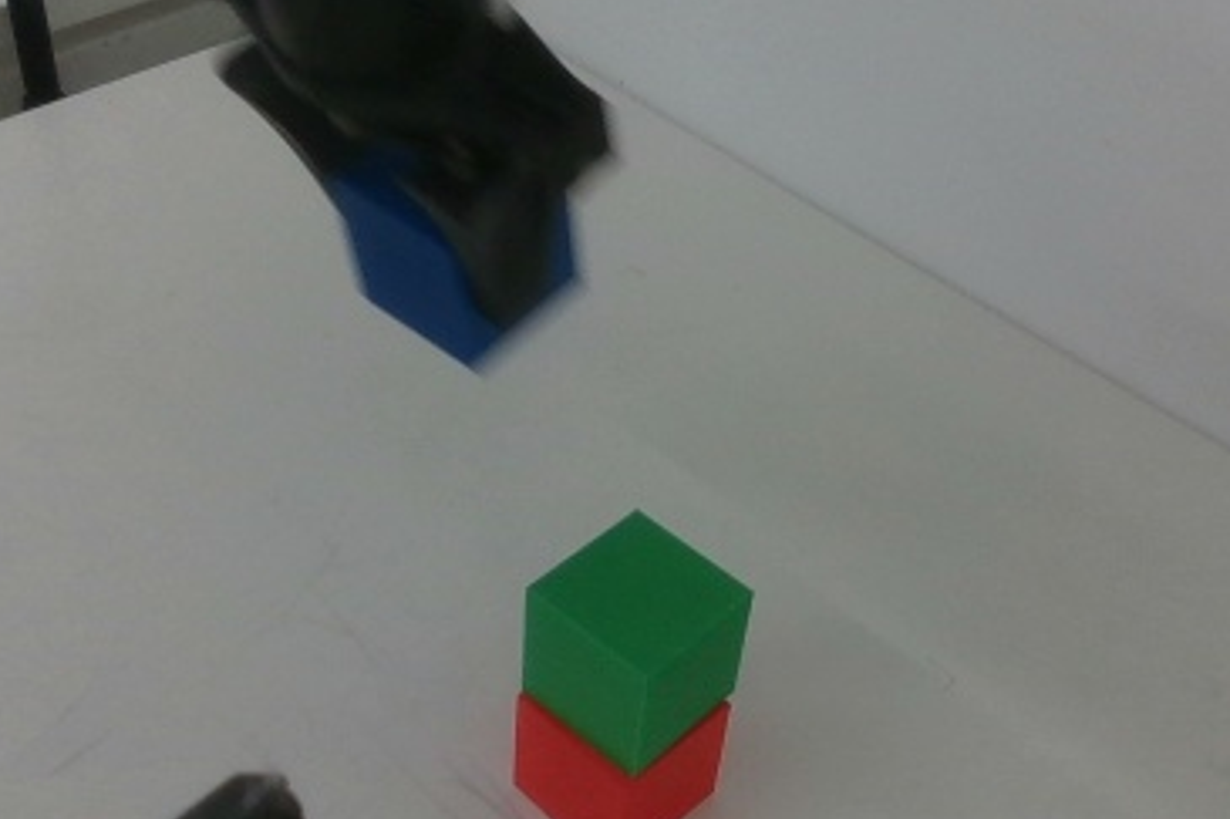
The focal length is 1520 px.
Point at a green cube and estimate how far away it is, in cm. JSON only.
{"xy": [638, 608], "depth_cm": 46.0}
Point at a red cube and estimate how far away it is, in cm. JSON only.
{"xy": [615, 810], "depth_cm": 49.5}
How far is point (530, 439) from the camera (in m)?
0.66
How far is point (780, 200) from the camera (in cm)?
80.9
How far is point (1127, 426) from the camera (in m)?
0.72
